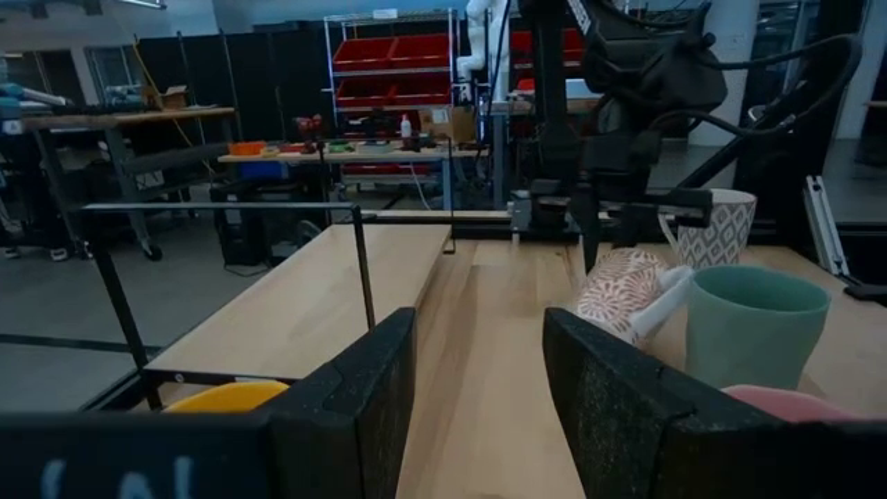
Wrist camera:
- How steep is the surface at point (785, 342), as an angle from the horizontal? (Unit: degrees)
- 81 degrees.
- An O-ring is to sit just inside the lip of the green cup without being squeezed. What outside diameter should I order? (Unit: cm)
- 8.2 centimeters.
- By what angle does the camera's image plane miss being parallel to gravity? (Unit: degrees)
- 20 degrees.
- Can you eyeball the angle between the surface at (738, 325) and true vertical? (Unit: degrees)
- 9 degrees.
